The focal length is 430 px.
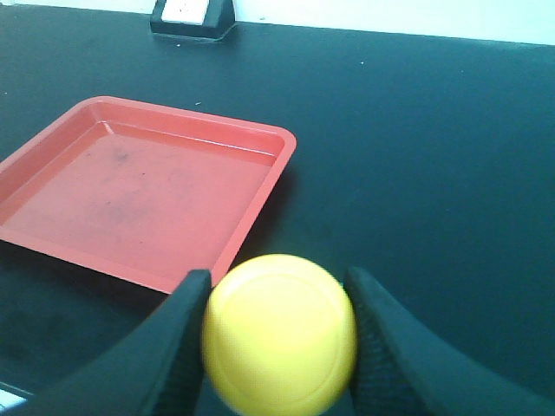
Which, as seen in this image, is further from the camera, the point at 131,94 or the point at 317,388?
the point at 131,94

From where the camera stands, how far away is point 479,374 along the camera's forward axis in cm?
7.4

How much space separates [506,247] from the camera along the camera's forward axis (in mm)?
432

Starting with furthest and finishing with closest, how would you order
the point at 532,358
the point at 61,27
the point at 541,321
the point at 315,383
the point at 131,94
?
the point at 61,27, the point at 131,94, the point at 541,321, the point at 532,358, the point at 315,383

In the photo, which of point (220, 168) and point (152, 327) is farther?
point (220, 168)

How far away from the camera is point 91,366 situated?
3.01 inches

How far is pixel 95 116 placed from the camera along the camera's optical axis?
625mm

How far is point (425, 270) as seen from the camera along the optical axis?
417 millimetres

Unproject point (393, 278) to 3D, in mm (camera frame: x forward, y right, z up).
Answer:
(413, 111, -81)

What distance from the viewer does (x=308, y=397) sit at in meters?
0.092

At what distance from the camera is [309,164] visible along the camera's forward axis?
0.540 metres

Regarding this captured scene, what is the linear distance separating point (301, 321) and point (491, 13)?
0.802 meters

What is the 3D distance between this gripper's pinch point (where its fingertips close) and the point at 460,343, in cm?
30.3

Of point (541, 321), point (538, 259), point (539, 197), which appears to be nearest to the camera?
point (541, 321)

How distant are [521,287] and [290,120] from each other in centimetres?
35.3

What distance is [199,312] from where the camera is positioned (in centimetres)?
10.0

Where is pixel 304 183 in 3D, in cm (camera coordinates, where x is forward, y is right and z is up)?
(51.4, 3.3, 1.3)

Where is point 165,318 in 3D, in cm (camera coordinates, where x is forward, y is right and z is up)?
(9.1, -2.3, -2.6)

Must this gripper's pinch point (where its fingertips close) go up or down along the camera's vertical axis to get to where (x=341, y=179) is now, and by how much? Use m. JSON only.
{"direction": "up", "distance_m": 0.047}

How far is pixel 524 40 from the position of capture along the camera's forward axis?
740mm

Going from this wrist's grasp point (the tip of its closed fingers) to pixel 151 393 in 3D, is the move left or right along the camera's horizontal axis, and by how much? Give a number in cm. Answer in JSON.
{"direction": "left", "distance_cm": 2.0}

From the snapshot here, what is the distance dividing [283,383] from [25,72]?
0.853 metres

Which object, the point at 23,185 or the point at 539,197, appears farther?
the point at 23,185

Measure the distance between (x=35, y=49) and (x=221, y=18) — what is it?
363 mm

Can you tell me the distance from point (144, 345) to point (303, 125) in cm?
54.1

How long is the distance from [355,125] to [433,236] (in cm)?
21.0

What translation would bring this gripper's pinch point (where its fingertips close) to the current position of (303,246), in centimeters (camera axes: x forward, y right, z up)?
(32.4, 2.8, -2.5)
